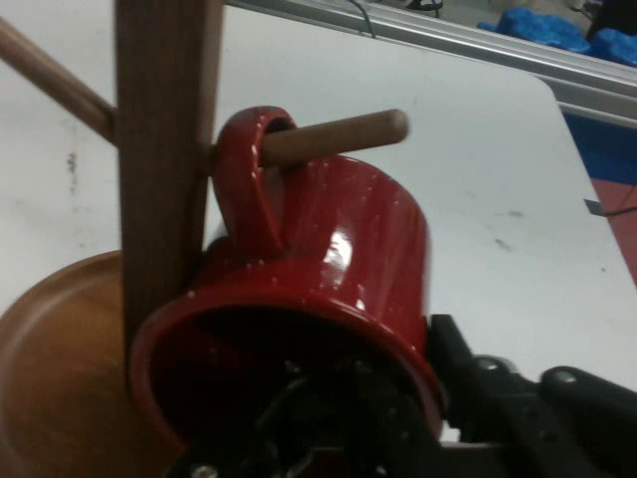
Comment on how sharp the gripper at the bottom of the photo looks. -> The gripper is dark and somewhat blurry.
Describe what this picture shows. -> A glossy red mug hangs by its handle from a peg of a wooden stand on a white table, with a black gripper reaching toward the mug's opening.
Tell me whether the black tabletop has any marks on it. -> The tabletop is white rather than black, and it does have a few dark marks.
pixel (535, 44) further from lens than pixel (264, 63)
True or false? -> true
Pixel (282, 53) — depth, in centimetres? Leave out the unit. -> 56.0
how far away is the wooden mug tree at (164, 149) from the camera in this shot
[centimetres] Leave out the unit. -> 17.1
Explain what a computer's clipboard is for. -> It temporarily holds copied or cut data so that it can be pasted elsewhere.
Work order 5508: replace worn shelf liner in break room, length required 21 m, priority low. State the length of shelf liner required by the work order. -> 21 m
